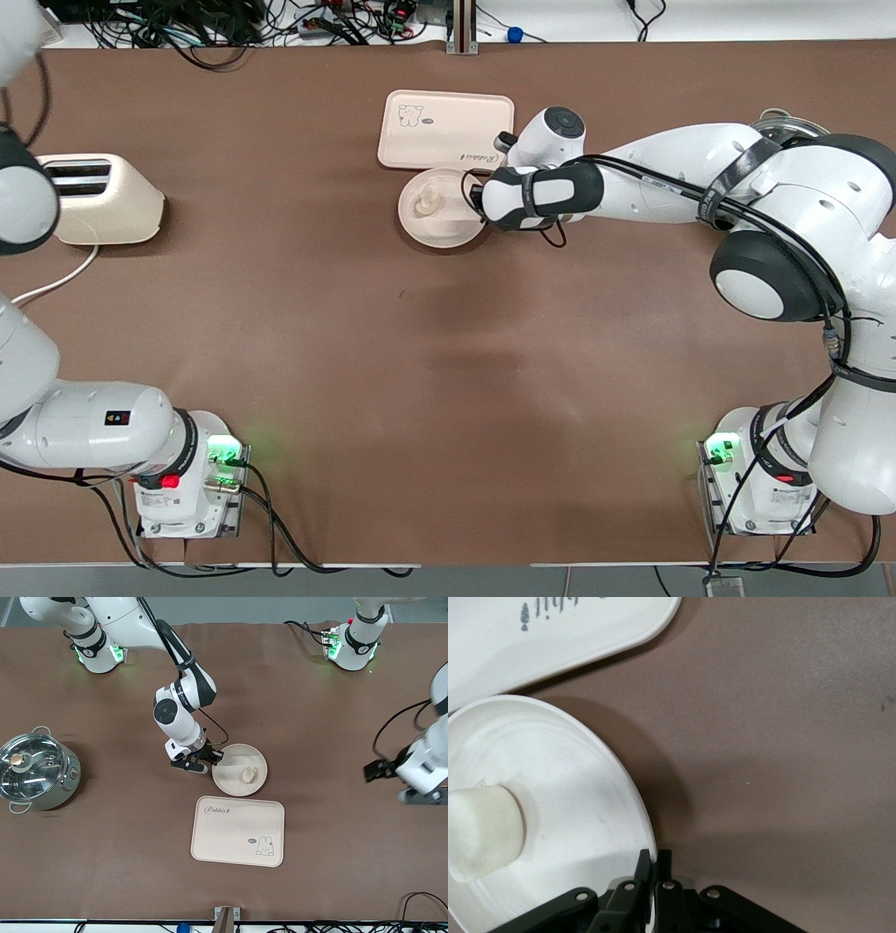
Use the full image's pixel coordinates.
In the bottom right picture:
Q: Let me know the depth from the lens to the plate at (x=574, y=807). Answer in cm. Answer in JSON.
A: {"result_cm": 18.1}
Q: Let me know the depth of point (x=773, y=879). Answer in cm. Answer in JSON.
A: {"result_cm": 15.2}
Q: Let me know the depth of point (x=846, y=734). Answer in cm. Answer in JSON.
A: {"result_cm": 13.0}
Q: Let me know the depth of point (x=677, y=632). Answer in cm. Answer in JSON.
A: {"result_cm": 14.8}
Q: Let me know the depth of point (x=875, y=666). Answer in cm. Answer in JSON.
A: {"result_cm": 12.3}
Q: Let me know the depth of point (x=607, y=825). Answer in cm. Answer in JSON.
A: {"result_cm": 17.4}
